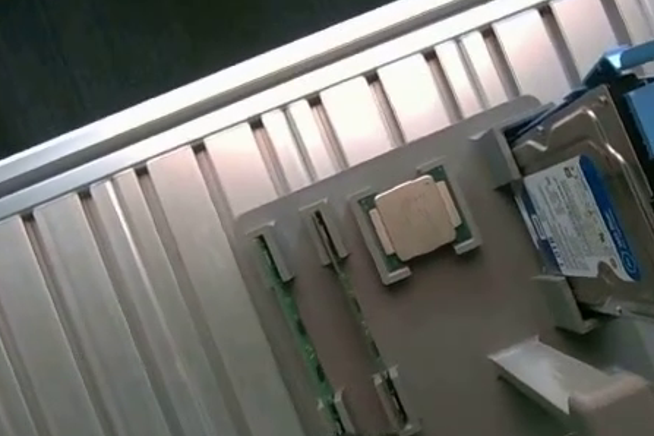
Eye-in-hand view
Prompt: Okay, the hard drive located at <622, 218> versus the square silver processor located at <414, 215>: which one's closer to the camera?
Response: hard drive

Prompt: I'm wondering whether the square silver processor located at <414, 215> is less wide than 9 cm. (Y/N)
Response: Y

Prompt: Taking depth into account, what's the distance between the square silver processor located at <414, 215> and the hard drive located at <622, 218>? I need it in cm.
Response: 13.0

